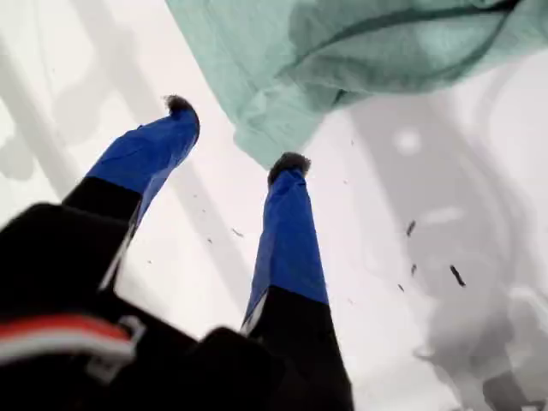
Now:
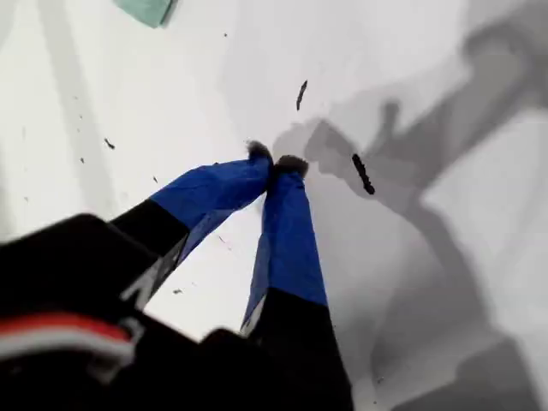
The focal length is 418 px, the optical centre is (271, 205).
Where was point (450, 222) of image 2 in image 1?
[534, 261]
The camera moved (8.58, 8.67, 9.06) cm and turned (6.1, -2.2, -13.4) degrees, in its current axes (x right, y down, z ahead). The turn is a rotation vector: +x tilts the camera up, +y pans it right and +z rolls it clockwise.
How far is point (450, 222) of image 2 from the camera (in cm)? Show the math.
Same point in image 1: (534, 261)
Lens distortion: small
Without the rotation = (534, 261) rotated by (-6.1, 2.2, 13.4) degrees = (538, 374)
Shift in y = 374 - 222 = 152 px
Pixels from centre = 374 - 205 = 169 px
Depth = (focal length · move down - pixels from centre · move ahead) / shift = (418 · 8.67 - 169 · 9.06) / 152 = (3624.06 - 1531.14) / 152 = 2092.92 / 152 = 13.8 cm
